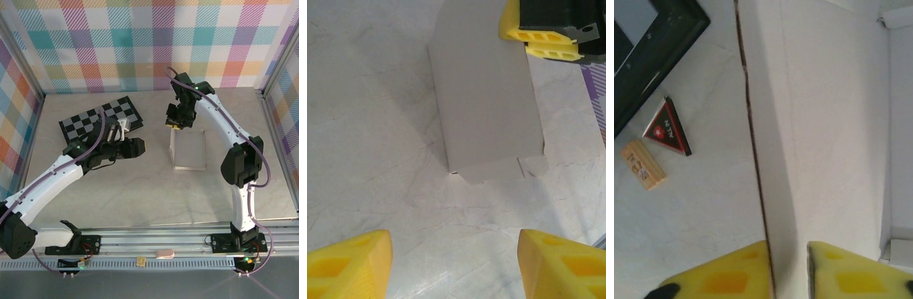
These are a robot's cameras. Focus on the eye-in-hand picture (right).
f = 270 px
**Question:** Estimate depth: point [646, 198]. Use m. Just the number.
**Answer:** 0.378

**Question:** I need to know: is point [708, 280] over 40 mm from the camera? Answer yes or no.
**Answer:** yes

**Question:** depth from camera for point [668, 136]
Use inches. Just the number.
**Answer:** 12.5

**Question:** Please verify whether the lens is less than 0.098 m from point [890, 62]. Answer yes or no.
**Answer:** no

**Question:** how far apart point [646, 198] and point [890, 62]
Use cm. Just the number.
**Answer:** 33.9

